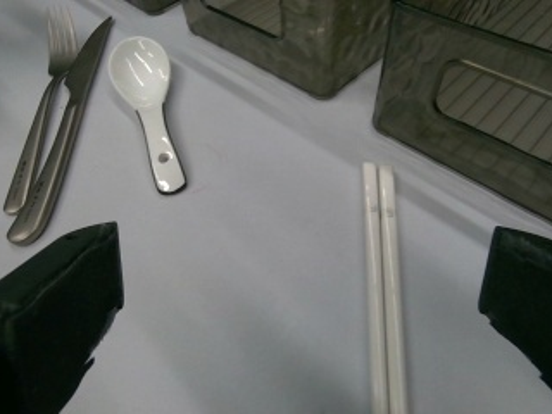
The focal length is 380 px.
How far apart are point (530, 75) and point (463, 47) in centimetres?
2.8

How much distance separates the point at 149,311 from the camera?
0.172m

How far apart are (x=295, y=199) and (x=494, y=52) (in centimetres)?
10.8

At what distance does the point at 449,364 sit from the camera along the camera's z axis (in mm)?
150

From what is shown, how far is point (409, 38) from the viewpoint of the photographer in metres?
0.174

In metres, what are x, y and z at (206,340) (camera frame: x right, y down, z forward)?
(-0.031, 0.058, 0.162)

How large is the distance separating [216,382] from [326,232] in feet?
0.281

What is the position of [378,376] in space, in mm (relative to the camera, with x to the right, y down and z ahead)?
(40, 67, 148)

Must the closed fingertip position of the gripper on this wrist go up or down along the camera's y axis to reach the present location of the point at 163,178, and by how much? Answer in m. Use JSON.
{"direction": "up", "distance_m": 0.023}

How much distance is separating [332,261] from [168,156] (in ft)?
0.366

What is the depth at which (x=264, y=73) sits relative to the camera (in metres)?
0.267

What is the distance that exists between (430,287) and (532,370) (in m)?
0.046

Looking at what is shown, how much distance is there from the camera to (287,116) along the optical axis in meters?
0.240

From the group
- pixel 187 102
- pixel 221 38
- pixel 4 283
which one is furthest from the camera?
pixel 221 38

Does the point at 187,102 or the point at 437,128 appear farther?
the point at 187,102

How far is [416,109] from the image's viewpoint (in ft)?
0.642

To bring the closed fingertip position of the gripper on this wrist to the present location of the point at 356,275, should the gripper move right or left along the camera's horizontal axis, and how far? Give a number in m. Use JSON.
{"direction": "right", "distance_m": 0.032}

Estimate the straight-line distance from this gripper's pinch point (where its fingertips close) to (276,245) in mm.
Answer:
75

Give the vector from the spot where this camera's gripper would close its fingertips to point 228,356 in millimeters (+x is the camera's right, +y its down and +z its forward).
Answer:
(-25, 57, 45)

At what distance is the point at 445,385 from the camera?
0.478 feet

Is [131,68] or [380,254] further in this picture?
[131,68]

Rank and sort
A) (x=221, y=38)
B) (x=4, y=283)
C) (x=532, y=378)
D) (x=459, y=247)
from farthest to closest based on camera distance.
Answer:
(x=221, y=38)
(x=459, y=247)
(x=532, y=378)
(x=4, y=283)

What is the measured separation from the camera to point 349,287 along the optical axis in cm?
17.2

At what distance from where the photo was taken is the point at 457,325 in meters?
0.159

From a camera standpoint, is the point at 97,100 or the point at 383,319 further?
the point at 97,100

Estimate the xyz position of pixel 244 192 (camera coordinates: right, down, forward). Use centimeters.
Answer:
(-1.8, -0.8, 20.8)

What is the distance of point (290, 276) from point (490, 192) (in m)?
0.112
